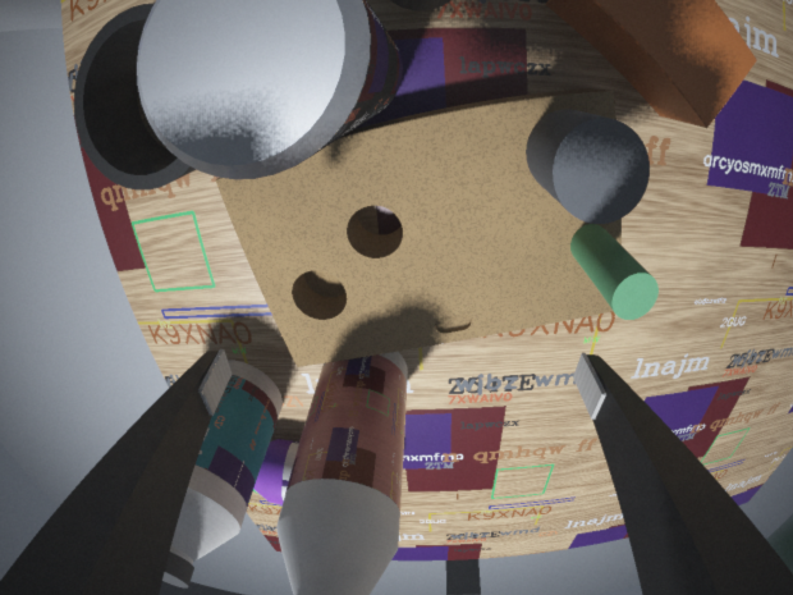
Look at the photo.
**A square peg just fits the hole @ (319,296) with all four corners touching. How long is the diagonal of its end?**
3 cm

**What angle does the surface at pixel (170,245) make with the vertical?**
90°

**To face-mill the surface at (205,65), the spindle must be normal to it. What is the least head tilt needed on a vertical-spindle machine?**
0°

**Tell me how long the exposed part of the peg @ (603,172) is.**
4 cm

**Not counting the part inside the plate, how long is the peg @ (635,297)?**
5 cm

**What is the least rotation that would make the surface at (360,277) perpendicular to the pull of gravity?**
0°

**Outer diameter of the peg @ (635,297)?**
2 cm

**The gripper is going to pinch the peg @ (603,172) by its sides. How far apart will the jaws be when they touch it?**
4 cm

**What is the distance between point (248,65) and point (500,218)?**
14 cm

